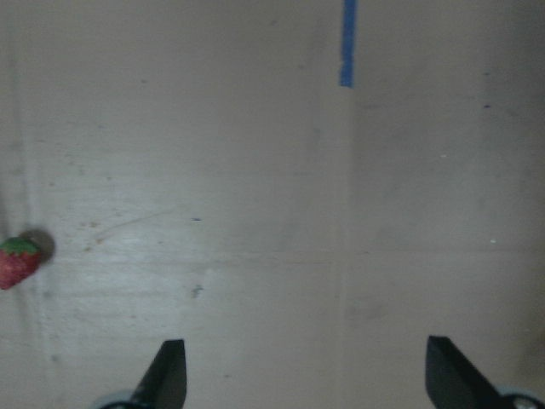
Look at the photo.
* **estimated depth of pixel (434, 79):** 29.8 cm.
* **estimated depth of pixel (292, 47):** 29.5 cm.
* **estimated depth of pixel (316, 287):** 33.0 cm.
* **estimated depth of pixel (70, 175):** 31.3 cm.
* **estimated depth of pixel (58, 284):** 33.0 cm.
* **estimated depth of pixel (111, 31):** 29.3 cm.
